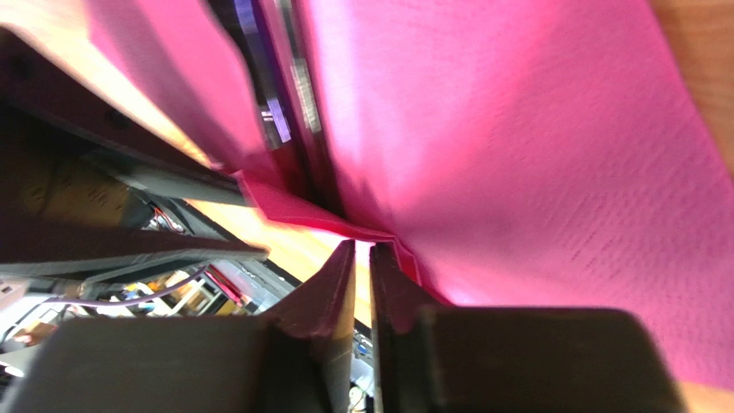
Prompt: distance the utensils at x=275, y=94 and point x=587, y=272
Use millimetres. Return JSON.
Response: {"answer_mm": 100}

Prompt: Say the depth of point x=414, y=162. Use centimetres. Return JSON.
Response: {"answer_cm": 9.9}

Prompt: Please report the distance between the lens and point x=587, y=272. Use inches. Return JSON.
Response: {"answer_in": 3.5}

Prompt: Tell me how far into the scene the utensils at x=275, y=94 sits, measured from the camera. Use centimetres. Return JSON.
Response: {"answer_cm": 11.5}

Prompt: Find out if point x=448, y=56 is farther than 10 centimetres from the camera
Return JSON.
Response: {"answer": false}

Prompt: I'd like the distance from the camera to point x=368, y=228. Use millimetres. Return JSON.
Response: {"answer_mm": 146}

